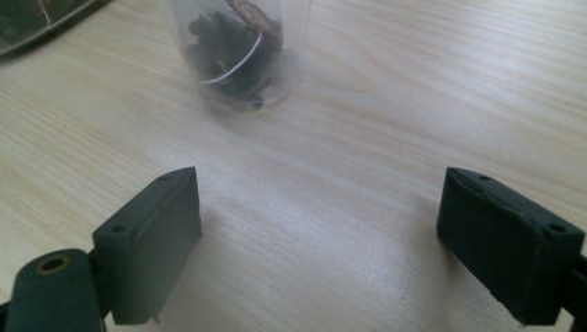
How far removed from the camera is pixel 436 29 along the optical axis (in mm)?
152

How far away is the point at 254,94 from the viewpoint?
0.122 m

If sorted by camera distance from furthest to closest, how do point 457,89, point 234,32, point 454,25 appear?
point 454,25
point 457,89
point 234,32

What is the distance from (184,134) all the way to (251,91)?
0.032 m

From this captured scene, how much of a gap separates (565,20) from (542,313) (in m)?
0.168

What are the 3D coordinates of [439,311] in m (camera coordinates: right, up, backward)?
(0.045, -0.045, -0.091)

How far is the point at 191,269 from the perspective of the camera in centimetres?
9.7

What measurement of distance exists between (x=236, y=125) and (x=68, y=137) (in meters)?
0.068

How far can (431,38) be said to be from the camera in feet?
0.489

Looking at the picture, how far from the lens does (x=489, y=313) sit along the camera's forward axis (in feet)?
0.297

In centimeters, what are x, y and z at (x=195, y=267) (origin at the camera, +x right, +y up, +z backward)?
(-3.1, -3.3, -9.7)

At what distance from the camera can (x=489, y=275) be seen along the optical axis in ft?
0.228

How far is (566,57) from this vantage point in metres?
0.143

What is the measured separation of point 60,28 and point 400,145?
0.176m

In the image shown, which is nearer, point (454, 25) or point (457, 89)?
point (457, 89)

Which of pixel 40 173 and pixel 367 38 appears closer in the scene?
pixel 40 173

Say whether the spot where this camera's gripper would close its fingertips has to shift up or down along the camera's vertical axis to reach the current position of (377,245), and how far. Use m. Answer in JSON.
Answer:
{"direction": "down", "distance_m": 0.020}

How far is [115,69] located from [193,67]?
52mm

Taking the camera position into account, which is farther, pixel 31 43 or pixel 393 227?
pixel 31 43

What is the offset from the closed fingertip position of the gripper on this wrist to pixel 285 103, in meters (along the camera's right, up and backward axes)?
(-0.012, 0.033, -0.017)

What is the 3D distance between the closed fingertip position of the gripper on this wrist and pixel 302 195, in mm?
8

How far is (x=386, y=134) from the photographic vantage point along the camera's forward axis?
0.122m

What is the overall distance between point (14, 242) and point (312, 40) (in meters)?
0.143

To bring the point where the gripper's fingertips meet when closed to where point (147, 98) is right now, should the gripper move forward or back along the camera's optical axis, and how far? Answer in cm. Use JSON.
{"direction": "forward", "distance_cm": 1.8}

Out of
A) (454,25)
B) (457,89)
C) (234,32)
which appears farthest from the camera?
(454,25)

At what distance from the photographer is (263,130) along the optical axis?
4.83 inches

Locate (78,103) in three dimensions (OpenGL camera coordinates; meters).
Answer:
(-0.093, 0.027, -0.129)
